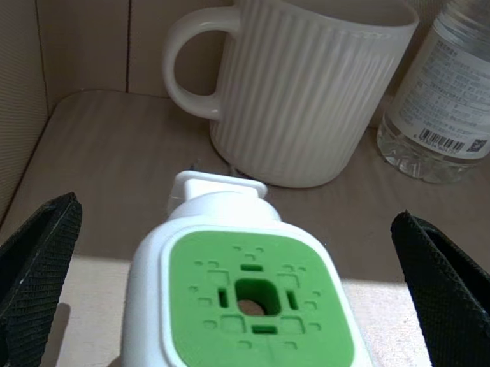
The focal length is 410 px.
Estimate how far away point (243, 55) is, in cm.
20.2
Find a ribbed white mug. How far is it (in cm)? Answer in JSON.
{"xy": [314, 50], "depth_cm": 18.2}
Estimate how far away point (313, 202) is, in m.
0.230
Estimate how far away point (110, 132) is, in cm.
24.4
